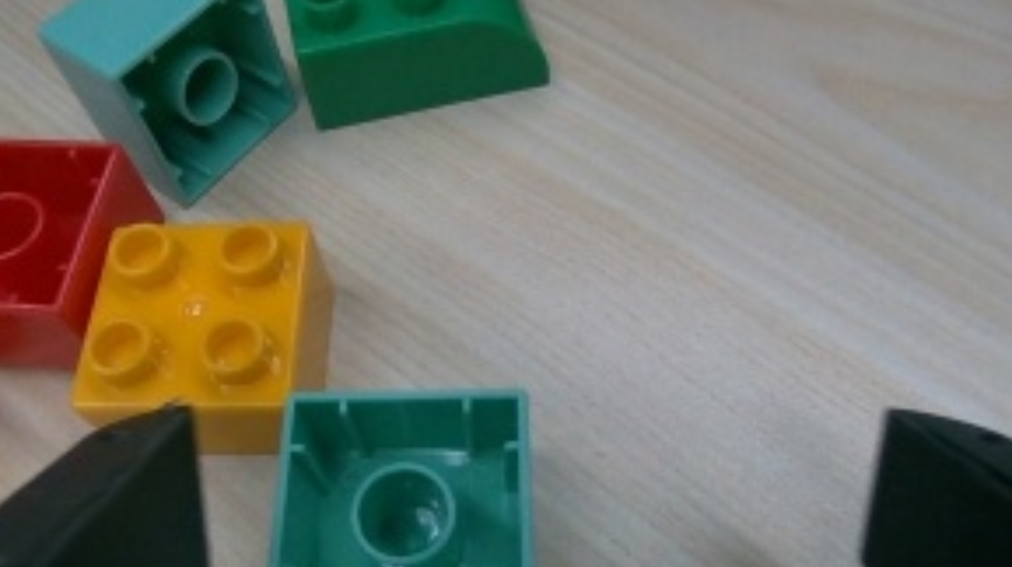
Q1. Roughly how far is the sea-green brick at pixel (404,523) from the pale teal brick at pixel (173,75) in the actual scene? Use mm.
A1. 85mm

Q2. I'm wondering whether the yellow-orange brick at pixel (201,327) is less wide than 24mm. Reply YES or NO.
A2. NO

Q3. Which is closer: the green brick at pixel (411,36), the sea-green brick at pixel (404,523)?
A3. the sea-green brick

